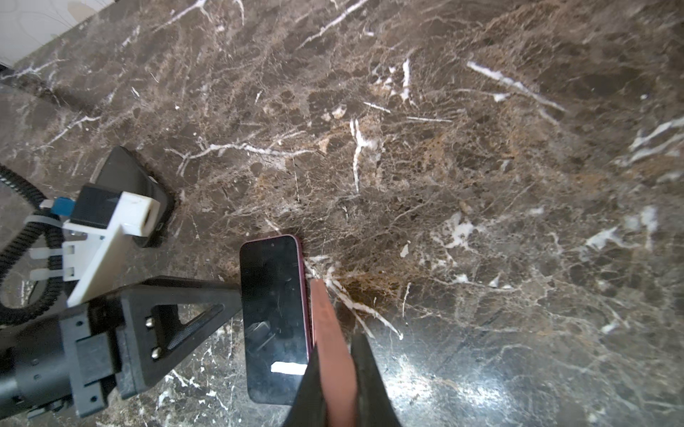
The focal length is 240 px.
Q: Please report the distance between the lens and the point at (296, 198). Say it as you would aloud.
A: Twenty-five centimetres.
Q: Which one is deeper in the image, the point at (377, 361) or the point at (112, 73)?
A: The point at (112, 73).
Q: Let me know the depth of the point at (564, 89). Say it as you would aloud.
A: Nineteen centimetres.
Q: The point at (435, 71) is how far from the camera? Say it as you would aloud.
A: Twenty-two centimetres.
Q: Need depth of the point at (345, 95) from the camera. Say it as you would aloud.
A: Twenty-five centimetres.
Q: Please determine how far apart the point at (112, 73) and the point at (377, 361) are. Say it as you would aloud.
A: Fifty-seven centimetres.
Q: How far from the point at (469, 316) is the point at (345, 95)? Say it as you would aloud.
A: Twenty-two centimetres.
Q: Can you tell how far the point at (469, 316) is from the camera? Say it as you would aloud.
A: Nineteen centimetres.
